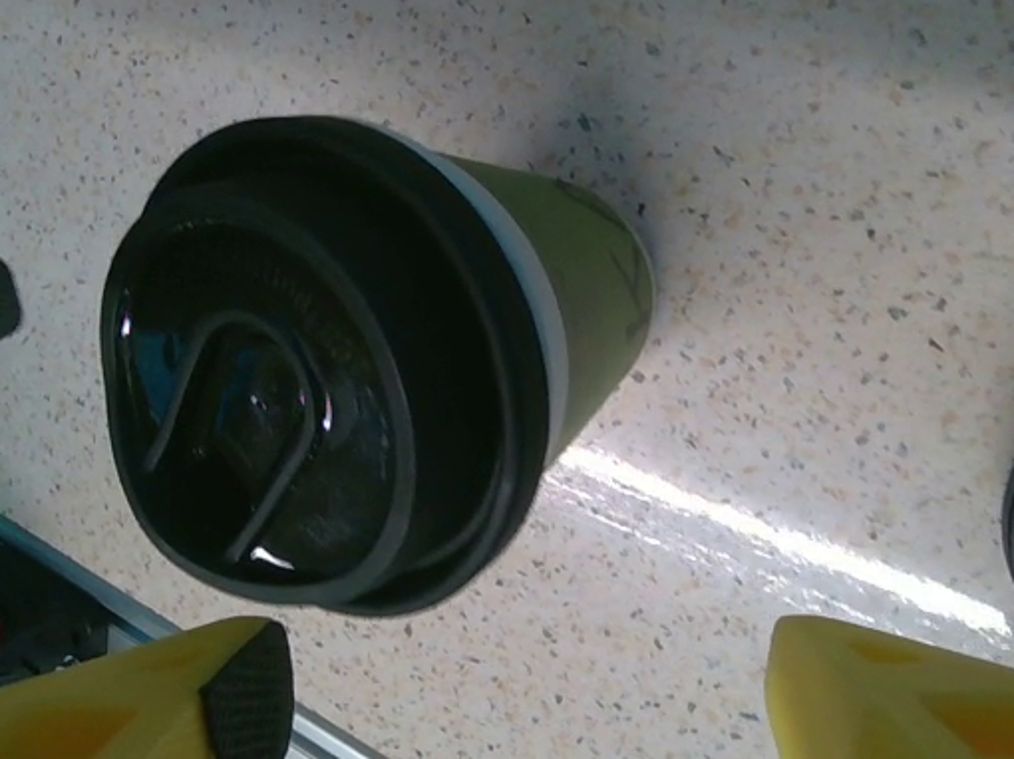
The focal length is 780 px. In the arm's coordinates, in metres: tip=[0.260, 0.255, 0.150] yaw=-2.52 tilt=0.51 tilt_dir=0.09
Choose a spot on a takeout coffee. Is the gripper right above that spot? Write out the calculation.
Takeout coffee: at (340, 358)
Where the gripper would land: (740, 394)
Gap right in the image ~ -0.034 m
Gap up in the image ~ 0.031 m
Image right, in the arm's axes = (cos(yaw), sin(yaw)) = (cos(-2.52), sin(-2.52)) = (-0.813, -0.582)
Image up, in the arm's axes = (-sin(yaw), cos(yaw)) = (0.582, -0.813)
Move = gap right * image right + gap up * image up = -0.034 * (-0.813, -0.582) + 0.031 * (0.582, -0.813) = (0.046, -0.005) m
New position = tip + move = (0.260, 0.255) + (0.046, -0.005) = (0.306, 0.250) m
Distance to move = sqrt(0.046**2 + (-0.005)**2) = 0.046 m
Lined up (within 0.02 m)? 0.046 >= 0.02, so no
